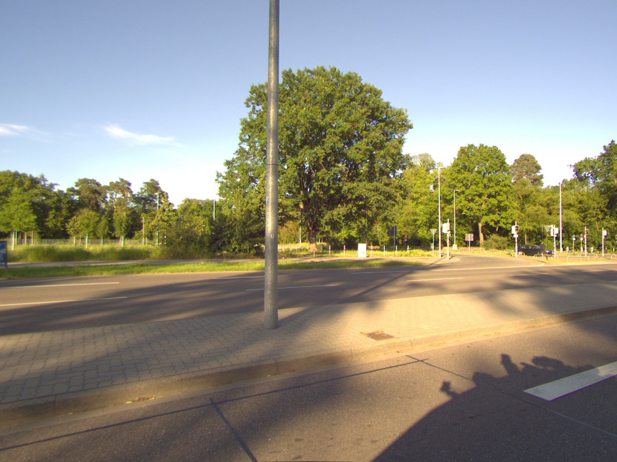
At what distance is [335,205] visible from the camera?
4468 cm

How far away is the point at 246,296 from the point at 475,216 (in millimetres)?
79235

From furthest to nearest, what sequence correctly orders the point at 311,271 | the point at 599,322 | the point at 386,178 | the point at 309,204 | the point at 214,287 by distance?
the point at 309,204 > the point at 386,178 > the point at 311,271 > the point at 214,287 > the point at 599,322

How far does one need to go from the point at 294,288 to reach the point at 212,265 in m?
8.11

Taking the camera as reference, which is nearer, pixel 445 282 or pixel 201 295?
pixel 201 295

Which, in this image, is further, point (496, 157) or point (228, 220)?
point (496, 157)

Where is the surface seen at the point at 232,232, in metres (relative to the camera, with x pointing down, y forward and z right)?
(0.11, 26.60, -5.33)

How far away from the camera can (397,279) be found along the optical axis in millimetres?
12697

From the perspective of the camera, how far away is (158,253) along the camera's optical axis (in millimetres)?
24237

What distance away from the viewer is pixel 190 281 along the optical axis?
11.7 metres

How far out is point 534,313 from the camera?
680cm

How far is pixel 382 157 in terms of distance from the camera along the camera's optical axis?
3725 centimetres

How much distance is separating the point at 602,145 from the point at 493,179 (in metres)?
23.4

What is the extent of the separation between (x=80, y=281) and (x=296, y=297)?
704cm

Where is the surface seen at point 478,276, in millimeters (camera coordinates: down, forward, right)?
(1631, 14169, 6366)

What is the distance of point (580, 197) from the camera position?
73225 millimetres

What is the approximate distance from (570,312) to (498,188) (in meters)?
75.1

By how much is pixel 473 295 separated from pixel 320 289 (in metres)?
3.73

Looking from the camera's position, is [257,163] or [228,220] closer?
[228,220]

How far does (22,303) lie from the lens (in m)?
7.65

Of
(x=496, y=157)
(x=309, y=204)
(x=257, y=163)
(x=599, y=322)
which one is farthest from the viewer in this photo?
(x=496, y=157)

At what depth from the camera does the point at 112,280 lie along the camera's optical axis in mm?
11663

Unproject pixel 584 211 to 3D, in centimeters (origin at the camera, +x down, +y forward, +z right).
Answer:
(-368, 7615, 5542)
